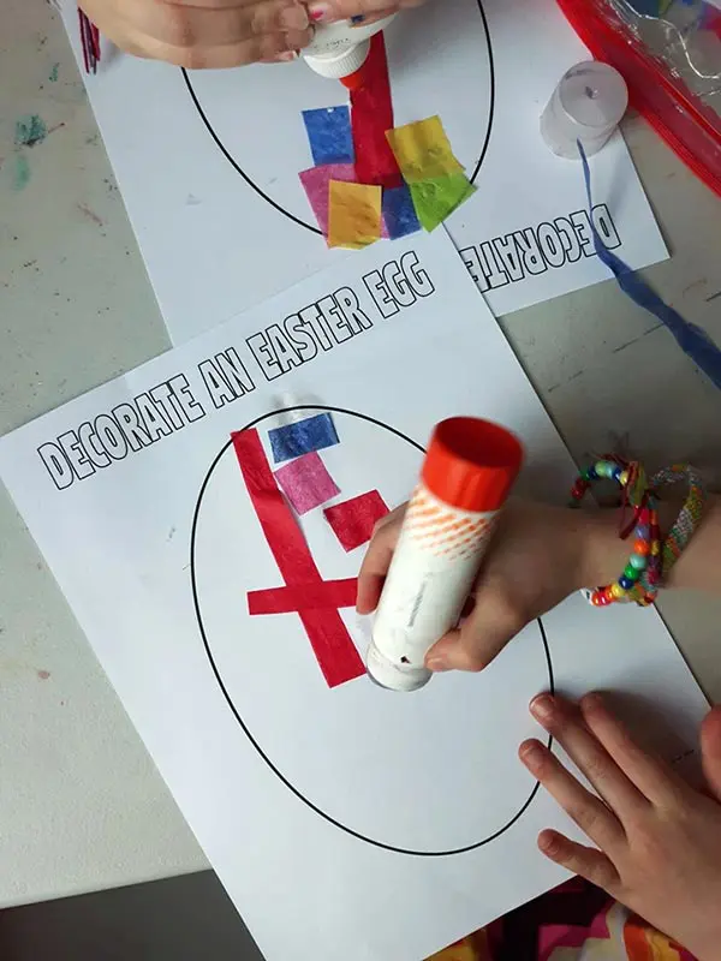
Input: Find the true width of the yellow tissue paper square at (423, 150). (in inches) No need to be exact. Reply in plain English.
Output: roughly 1 inch
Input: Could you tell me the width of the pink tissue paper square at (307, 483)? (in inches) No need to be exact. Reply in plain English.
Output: It's about 1 inch across.
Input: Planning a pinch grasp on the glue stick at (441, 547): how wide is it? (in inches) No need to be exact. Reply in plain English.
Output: Just about 1 inch.
